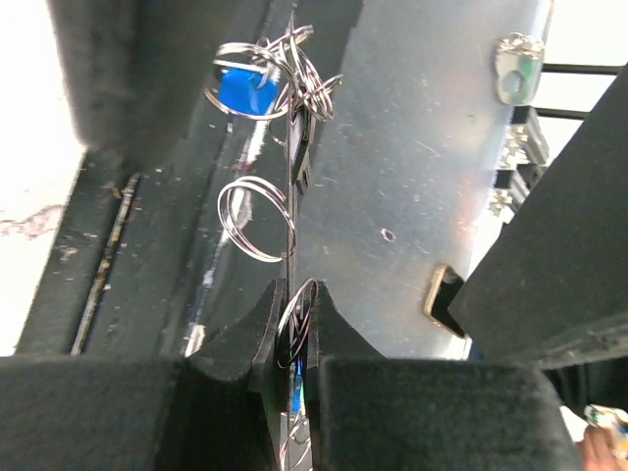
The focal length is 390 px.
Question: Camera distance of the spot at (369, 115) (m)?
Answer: ~0.357 meters

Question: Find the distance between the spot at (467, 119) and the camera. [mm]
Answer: ~506 millimeters

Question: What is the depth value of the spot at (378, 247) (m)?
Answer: ~0.403 meters

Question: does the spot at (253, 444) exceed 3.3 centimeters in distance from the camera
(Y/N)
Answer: Y

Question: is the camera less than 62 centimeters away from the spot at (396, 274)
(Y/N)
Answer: Y

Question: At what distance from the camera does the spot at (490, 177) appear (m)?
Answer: ~0.594 meters

